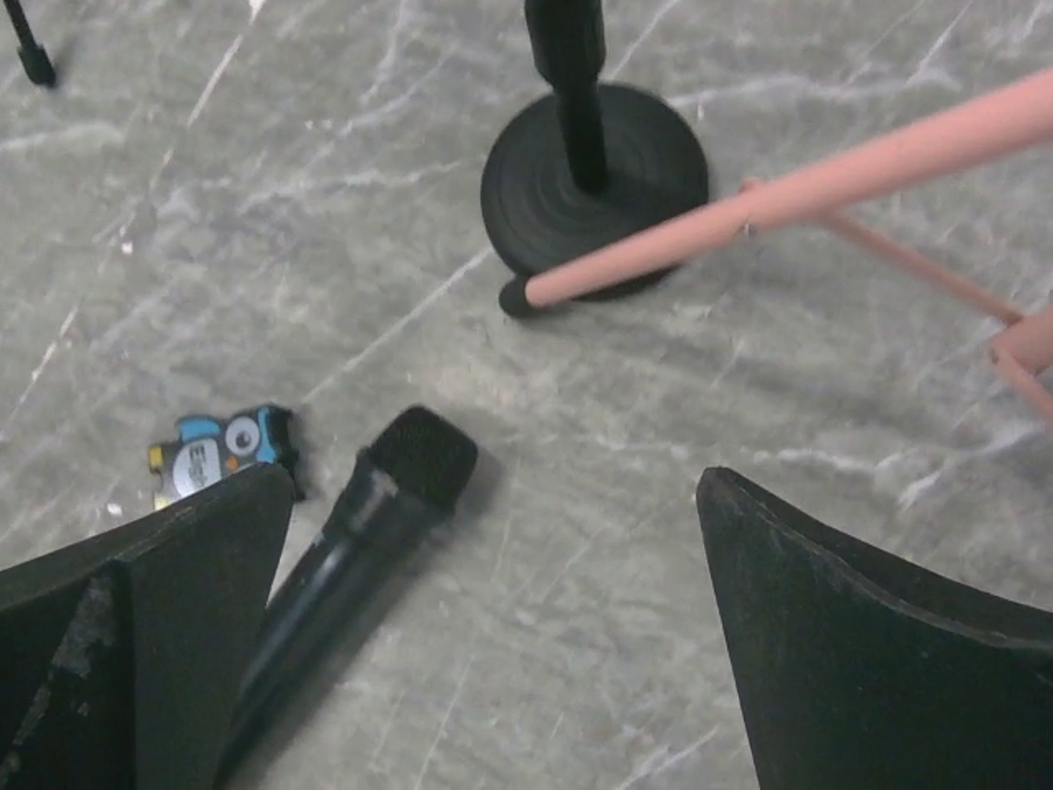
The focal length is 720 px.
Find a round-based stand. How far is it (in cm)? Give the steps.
Pixel: (548, 223)
Edge pixels: (482, 210), (687, 124)
Size in the image = √((687 - 482)² + (210 - 124)²) = 222 px
Physical size ≈ 10.5 cm
Distance from the camera = focal length · physical size / size in the image = 720 · 10.5 / 222 = 34.1 cm
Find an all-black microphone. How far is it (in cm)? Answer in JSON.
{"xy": [413, 469], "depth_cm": 29.7}
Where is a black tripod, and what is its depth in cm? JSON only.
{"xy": [35, 61], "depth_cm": 41.1}
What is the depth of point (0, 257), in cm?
40.5
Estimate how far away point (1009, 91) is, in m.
0.14
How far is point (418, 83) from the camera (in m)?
0.38
